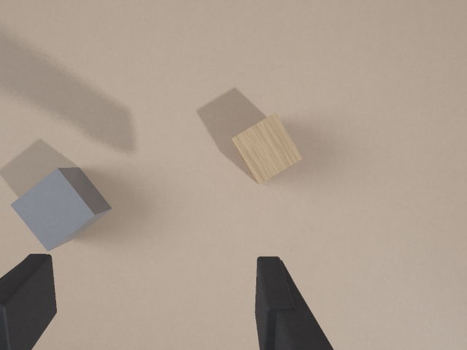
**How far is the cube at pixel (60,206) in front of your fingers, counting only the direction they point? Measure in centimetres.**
about 8.8cm

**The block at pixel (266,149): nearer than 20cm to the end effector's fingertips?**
yes

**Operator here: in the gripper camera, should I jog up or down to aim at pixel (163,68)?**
up

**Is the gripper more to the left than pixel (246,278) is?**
yes

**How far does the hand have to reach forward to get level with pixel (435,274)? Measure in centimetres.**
about 10.6cm

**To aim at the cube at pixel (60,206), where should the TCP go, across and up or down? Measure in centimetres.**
6.8cm left and 0.0cm up

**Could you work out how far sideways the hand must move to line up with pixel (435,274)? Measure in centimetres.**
16.3cm right

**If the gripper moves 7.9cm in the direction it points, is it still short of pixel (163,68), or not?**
yes

